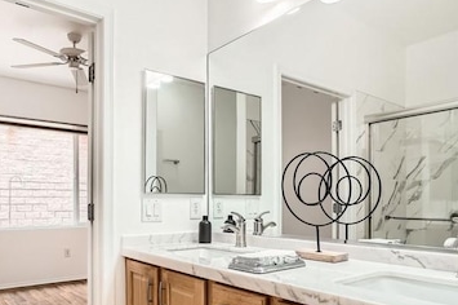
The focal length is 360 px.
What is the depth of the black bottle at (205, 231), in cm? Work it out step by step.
Edges: (205, 215), (204, 244)
True span: about 16.5 cm
Apparent span = sqrt((205 - 204)^2 + (244 - 215)^2) = 29 px
Depth = focal length * true span / apparent span = 360 * 16.5 / 29 = 204.8 cm
